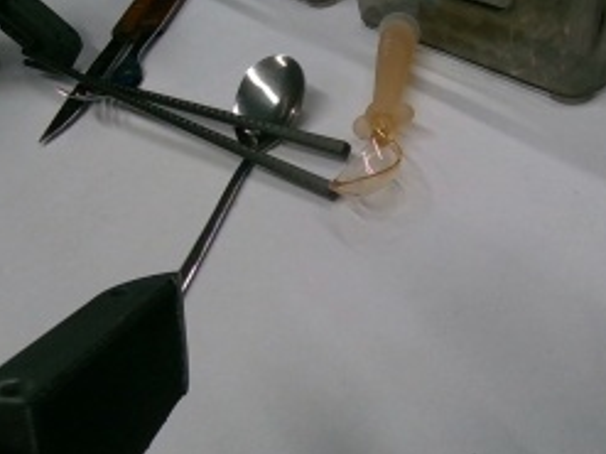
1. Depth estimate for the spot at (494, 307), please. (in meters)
0.15 m
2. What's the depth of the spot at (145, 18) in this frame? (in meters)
0.37 m
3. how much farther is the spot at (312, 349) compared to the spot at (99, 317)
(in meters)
0.08 m
